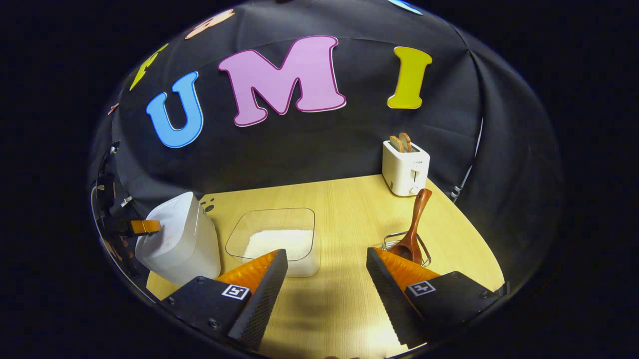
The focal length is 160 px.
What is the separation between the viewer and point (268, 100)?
398 millimetres

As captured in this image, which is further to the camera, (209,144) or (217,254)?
(209,144)

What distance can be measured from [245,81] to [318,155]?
398 millimetres

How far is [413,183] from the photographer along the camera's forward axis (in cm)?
46.9

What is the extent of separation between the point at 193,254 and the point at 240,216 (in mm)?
320

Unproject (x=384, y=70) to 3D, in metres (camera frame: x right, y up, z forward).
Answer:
(0.199, 0.405, 0.350)

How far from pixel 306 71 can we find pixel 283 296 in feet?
2.113

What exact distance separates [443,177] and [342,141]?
1.714ft

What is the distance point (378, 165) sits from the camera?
65.3cm

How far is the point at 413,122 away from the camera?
0.507 meters

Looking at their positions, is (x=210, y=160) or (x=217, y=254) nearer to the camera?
(x=217, y=254)

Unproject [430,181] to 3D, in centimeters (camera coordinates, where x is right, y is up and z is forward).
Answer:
(45.6, 1.3, 55.6)

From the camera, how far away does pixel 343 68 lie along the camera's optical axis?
1.136ft

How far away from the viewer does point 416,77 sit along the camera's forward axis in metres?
0.354

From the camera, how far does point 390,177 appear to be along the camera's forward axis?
550 mm

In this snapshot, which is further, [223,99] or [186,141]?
[186,141]

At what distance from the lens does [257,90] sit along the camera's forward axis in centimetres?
36.7
